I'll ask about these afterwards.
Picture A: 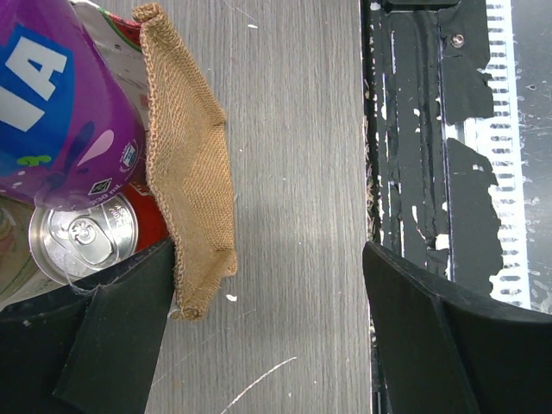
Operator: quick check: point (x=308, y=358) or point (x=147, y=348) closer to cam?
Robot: point (x=147, y=348)
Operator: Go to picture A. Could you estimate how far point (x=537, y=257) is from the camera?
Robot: approximately 28.6 cm
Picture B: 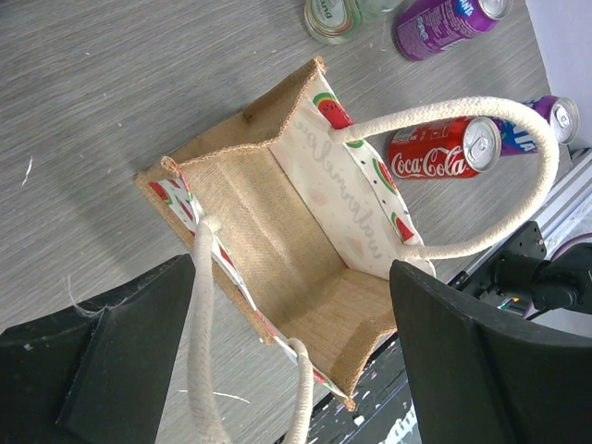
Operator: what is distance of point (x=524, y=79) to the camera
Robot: approximately 54.2 cm
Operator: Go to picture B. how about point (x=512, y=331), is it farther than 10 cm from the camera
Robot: nope
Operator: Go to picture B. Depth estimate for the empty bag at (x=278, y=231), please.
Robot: approximately 39.1 cm
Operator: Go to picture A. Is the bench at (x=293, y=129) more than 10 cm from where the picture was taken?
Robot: yep
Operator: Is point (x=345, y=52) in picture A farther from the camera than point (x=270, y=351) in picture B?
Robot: nope
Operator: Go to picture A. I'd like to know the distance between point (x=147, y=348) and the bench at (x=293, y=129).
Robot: approximately 21.9 cm
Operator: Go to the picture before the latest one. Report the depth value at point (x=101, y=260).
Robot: approximately 16.5 cm
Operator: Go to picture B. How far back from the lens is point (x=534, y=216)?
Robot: approximately 58.0 cm
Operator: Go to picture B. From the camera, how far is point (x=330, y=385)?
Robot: approximately 26.3 cm
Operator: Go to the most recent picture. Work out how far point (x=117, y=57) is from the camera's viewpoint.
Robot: approximately 31.8 cm
